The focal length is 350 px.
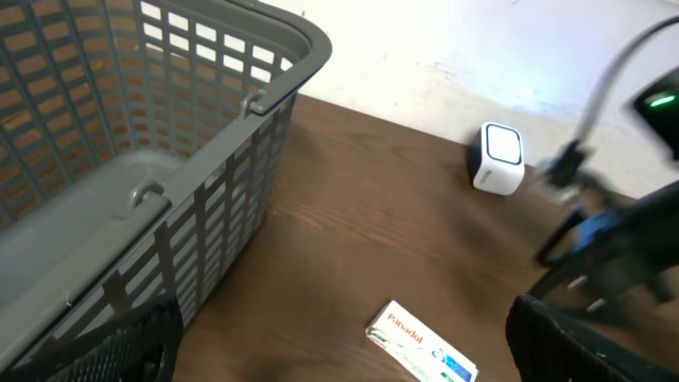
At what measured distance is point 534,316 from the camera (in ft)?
0.27

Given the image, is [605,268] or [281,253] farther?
[281,253]

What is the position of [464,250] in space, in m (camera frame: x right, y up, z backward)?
(0.195, -0.096, -0.549)

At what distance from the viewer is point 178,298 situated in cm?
28.3

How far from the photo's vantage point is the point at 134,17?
14.97 inches

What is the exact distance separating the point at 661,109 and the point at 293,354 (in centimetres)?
40.7

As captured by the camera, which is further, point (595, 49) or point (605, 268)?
point (595, 49)

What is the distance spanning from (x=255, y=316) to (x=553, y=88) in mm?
658

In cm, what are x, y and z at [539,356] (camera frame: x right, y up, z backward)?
(4.7, -3.9, -8.1)

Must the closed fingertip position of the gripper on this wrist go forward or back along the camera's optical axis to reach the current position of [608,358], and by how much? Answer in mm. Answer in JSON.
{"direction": "back", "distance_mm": 33}

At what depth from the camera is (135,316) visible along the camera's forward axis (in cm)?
7.9

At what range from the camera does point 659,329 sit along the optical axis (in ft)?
1.72

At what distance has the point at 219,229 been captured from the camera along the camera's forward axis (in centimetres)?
29.5

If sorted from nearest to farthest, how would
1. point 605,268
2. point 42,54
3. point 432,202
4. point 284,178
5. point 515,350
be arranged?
point 515,350 → point 605,268 → point 42,54 → point 284,178 → point 432,202

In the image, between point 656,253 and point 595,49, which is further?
point 595,49

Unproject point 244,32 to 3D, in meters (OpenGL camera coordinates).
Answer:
(-0.101, 0.165, -0.356)

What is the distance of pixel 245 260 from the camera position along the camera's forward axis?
45.4 centimetres

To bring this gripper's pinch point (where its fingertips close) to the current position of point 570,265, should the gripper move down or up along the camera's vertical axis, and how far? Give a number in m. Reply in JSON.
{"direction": "down", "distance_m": 0.026}

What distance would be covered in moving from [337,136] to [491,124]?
0.30m

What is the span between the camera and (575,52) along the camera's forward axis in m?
0.60

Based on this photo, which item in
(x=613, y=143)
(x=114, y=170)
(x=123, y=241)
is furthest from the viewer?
(x=613, y=143)

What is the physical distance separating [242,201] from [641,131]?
0.77 m

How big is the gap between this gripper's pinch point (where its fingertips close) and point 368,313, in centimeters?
36.8

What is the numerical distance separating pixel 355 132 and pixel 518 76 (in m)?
0.33

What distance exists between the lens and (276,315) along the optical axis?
41.2 cm

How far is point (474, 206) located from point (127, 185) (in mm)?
559

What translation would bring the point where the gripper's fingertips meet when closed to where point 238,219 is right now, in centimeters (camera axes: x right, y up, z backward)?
(-9.9, 0.6, -23.8)
